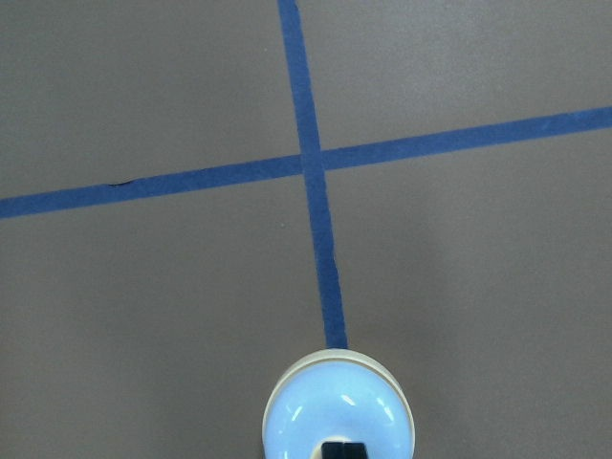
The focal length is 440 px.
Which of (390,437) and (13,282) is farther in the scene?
(13,282)

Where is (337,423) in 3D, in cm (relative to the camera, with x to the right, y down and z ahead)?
(1.1, 7.3, 16.4)

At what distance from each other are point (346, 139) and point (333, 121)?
0.011 metres

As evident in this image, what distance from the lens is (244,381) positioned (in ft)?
0.672

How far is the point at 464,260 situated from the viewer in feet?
0.667

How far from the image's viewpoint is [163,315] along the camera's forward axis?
8.29 inches

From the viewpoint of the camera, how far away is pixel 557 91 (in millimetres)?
207

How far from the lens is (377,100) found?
21.3 centimetres

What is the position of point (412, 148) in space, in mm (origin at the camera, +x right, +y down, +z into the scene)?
(51, -38, 210)

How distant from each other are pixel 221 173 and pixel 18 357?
13.3cm

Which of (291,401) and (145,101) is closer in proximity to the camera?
(291,401)

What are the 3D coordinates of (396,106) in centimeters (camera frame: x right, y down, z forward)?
(4.3, -5.8, 21.2)

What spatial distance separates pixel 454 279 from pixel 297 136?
100 mm

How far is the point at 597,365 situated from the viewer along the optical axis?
19.5 centimetres

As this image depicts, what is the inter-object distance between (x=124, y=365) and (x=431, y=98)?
0.638 ft

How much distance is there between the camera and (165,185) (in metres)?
0.217

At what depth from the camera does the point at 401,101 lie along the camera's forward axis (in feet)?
0.697

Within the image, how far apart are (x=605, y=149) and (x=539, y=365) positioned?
104 millimetres

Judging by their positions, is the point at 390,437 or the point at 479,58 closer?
the point at 390,437

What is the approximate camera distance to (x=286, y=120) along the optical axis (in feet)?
0.707

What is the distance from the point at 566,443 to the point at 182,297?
18.5 cm
